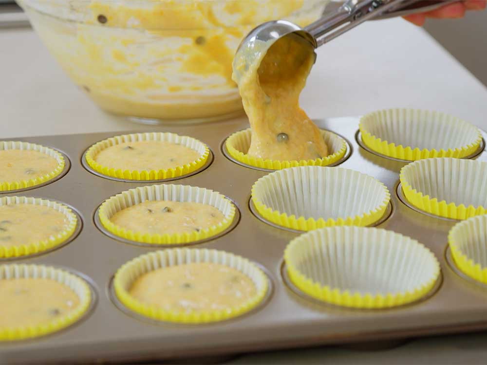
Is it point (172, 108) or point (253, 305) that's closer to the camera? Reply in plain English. Between point (172, 108) and point (253, 305), the one closer to the camera is point (253, 305).
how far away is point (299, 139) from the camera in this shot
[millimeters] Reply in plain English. The camera's distance to point (299, 139) comes out to 550 mm.
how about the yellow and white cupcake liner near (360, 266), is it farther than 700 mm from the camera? no
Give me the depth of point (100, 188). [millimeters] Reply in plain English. The scene depth at point (100, 188) is 520 mm.
